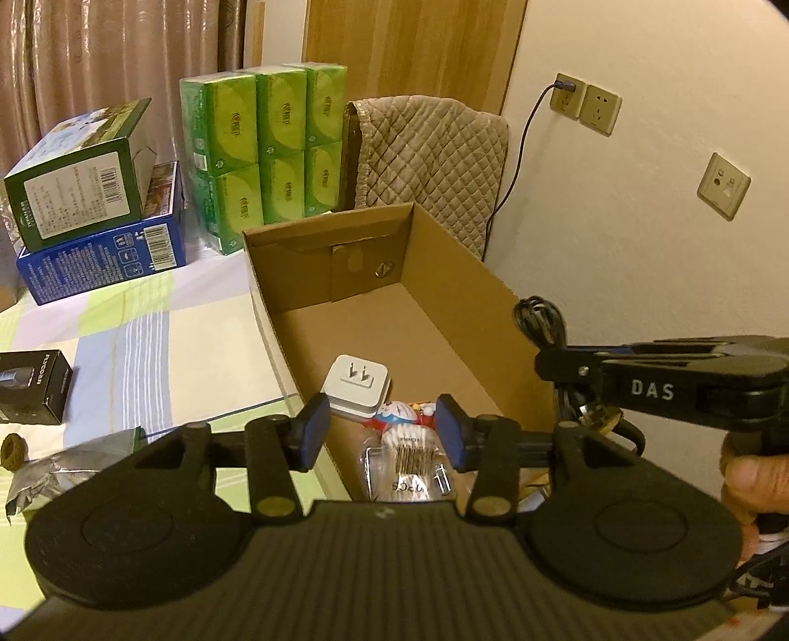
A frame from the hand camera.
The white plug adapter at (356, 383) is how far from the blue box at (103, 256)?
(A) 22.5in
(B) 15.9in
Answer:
B
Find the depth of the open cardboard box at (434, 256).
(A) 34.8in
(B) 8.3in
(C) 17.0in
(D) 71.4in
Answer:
C
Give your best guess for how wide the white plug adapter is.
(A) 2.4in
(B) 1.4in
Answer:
A
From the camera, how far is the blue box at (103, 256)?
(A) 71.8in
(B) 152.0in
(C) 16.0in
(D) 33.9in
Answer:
C
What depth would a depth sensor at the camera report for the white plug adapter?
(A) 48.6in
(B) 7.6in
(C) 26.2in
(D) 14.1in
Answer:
D
